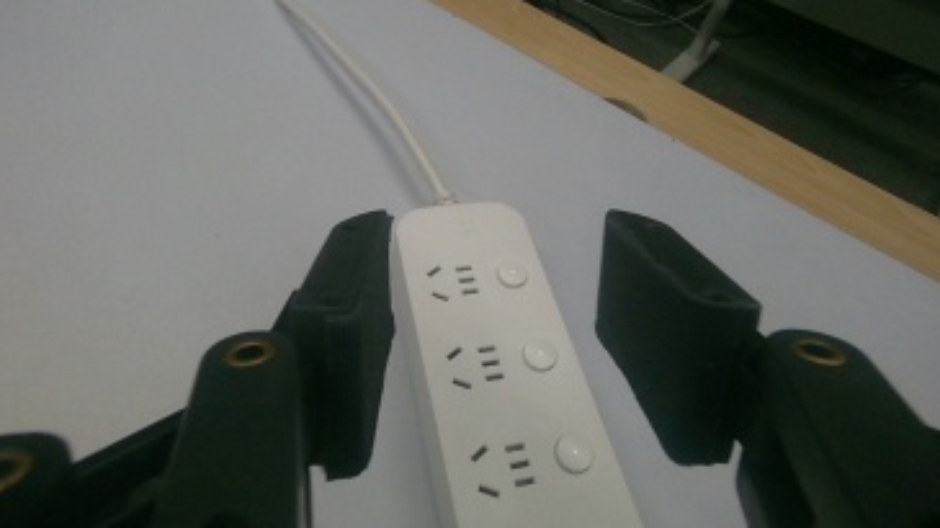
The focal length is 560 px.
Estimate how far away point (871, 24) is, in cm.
119.2
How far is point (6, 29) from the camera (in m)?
0.377
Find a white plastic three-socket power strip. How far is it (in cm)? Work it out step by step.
Location: (508, 361)
Endpoints: (418, 392), (574, 358)
Span in the image = sqrt((574 - 418)^2 + (392 - 358)^2) = 160 px
True span: about 6.8 cm
Distance from the camera = focal length * true span / span in the image = 560 * 6.8 / 160 = 23.8 cm
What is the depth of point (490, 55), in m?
0.418
